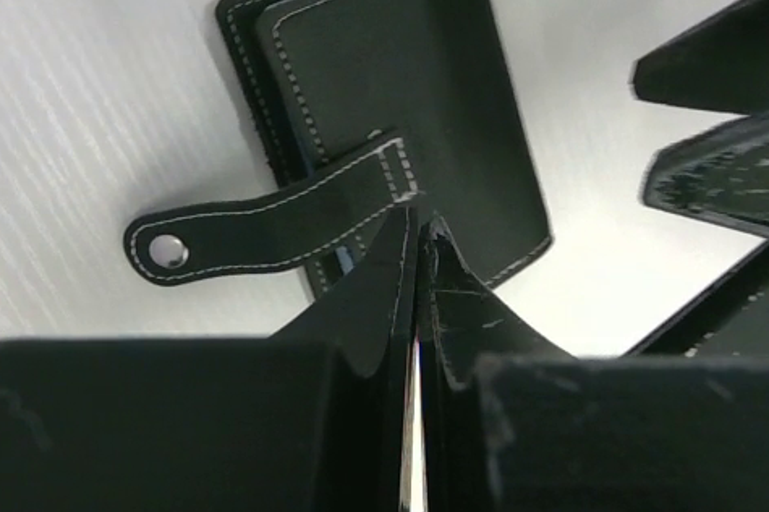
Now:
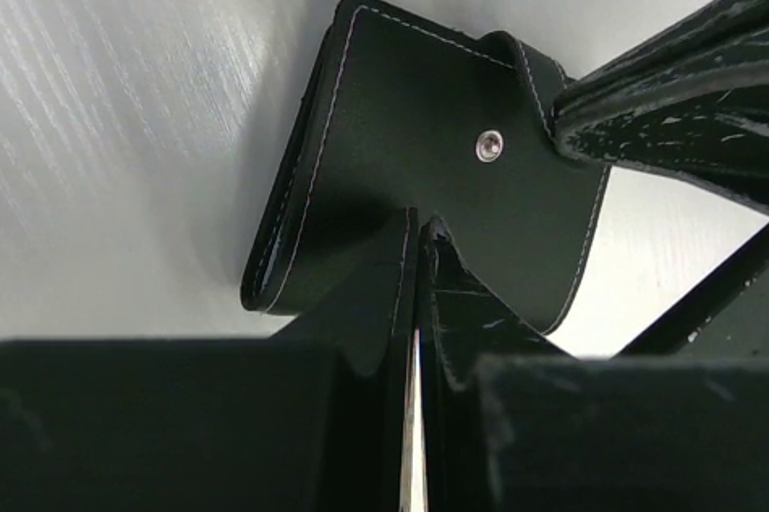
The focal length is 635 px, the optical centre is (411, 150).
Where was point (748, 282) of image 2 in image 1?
[752, 297]
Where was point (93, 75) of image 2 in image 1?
[57, 137]
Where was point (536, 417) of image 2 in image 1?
on the gripper
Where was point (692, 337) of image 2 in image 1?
[691, 353]
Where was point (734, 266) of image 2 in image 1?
[736, 280]
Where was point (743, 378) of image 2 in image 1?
on the gripper
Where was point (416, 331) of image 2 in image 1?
on the gripper
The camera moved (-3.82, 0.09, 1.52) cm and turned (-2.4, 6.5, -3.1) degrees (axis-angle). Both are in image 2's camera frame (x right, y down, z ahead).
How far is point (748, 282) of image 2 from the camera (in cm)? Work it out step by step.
In image 1: (752, 297)
Lens distortion: small
With the camera's turn undone = (752, 297) rotated by (2.4, -6.5, 3.1) degrees = (655, 278)
Disparity in x = 655 - 748 = -93 px
Pixels from centre = 655 - 411 = 244 px
Depth = (focal length · move right - pixels from centre · move ahead) / disparity = (635 · (-3.82) - 244 · 1.52) / (-93) = (-2425.7 - 370.88) / (-93) = -2796.58 / (-93) = 30.1 cm
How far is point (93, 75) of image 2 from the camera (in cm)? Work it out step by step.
In image 1: (57, 137)
Lens distortion: small
With the camera's turn undone = (57, 137) rotated by (2.4, -6.5, 3.1) degrees = (-43, 86)
Disparity in x = -43 - 93 = -136 px
Pixels from centre = -43 - 411 = -454 px
Depth = (focal length · move right - pixels from centre · move ahead) / disparity = (635 · (-3.82) - (-454) · 1.52) / (-136) = (-2425.7 - (-690.08)) / (-136) = -1735.62 / (-136) = 12.8 cm
